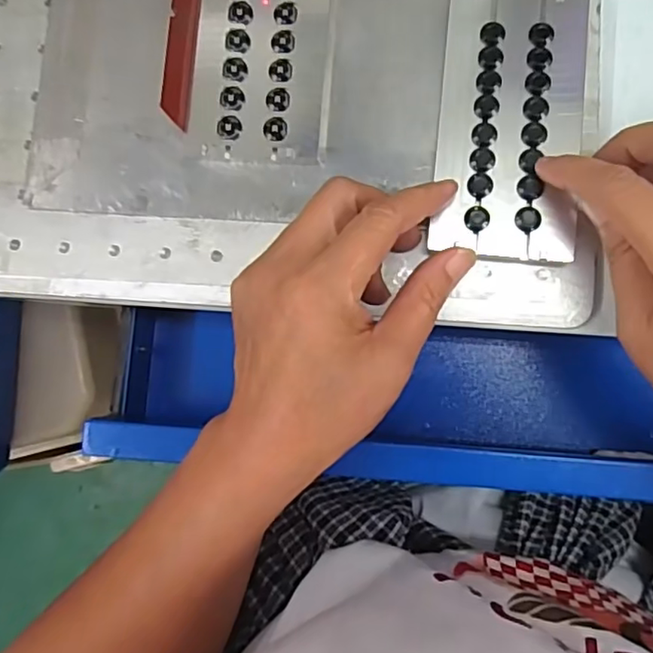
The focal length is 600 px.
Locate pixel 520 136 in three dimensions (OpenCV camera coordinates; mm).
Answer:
(86, -84, 252)

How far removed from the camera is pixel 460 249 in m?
0.243

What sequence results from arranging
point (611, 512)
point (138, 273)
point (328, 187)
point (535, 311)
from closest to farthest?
point (328, 187) < point (535, 311) < point (138, 273) < point (611, 512)

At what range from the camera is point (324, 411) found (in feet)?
0.743

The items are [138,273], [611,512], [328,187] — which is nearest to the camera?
[328,187]

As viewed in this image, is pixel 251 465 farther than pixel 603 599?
No

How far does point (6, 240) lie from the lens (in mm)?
301

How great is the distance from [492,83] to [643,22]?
85 millimetres

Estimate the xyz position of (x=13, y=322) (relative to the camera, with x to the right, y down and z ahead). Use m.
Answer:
(-0.275, -0.006, 0.554)

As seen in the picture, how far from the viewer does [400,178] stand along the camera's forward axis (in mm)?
270

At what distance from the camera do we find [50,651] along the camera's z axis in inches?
10.84

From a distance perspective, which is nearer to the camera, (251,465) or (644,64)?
(251,465)

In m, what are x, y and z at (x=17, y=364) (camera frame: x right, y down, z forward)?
(-0.279, 0.032, 0.576)

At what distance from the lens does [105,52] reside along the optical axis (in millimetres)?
295

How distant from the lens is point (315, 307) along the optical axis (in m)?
0.215

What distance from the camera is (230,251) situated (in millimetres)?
285

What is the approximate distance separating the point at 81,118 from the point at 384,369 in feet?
0.645

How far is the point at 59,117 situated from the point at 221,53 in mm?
89

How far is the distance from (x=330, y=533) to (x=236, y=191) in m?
0.175

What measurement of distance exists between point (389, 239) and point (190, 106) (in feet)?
0.400

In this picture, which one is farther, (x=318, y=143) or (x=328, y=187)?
(x=318, y=143)

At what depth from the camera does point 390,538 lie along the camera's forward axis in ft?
1.003

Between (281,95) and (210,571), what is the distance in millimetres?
204
